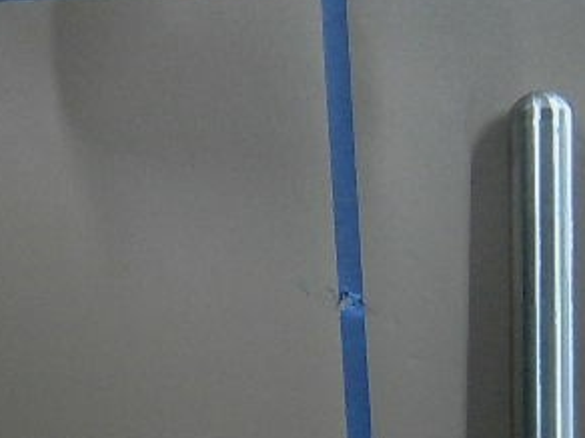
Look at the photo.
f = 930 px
1. Find the distance between the spot at [259, 353] and the spot at [321, 183]. Give it in inches. Return JSON.
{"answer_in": 2.9}
2. camera to the steel muddler seen at [539, 347] distance pls
Give it in inches. Return JSON.
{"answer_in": 14.9}
3. How far off is the spot at [259, 353] from whoever took this picture in inches? Return JSON.
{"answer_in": 14.7}
